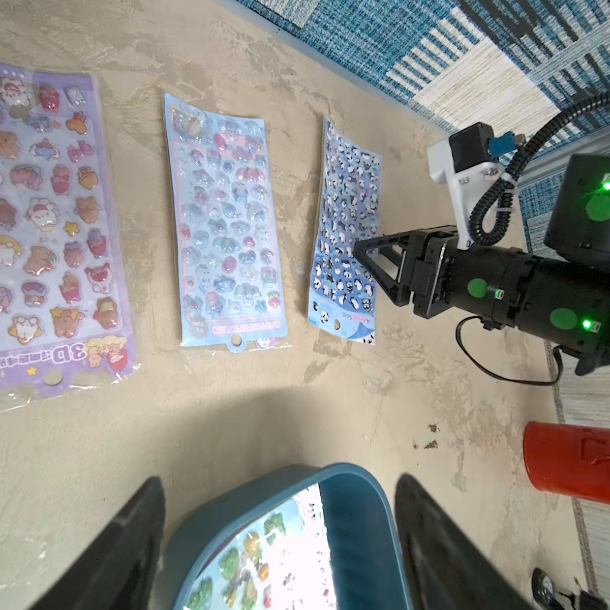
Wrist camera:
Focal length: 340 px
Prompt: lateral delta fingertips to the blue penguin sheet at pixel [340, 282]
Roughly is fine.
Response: 6cm to the right or so.

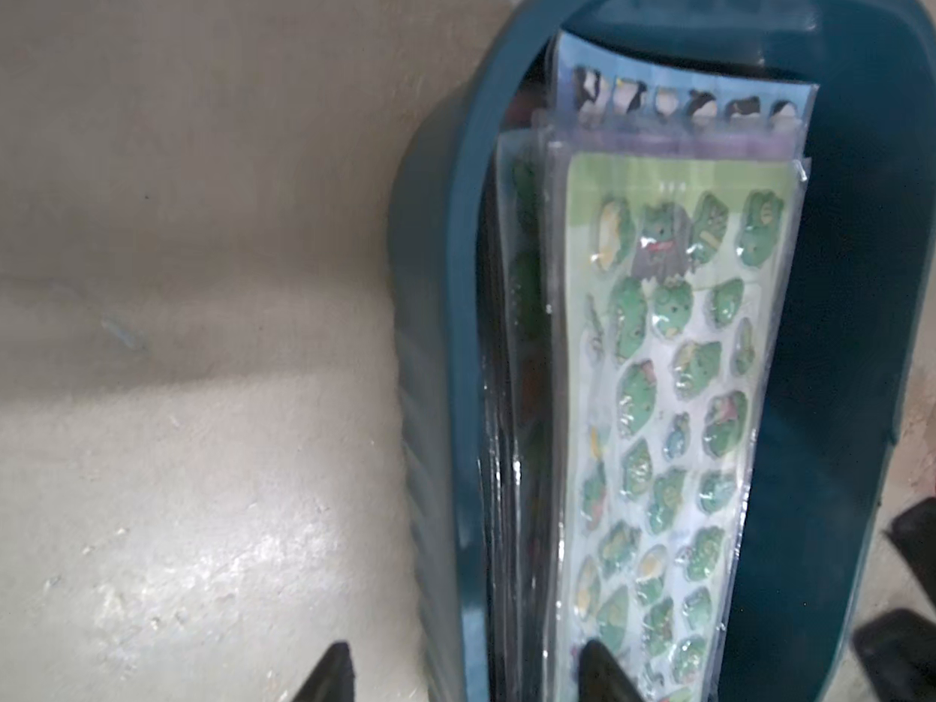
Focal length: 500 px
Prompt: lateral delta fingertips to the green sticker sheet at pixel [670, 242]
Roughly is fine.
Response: 5cm to the right or so.

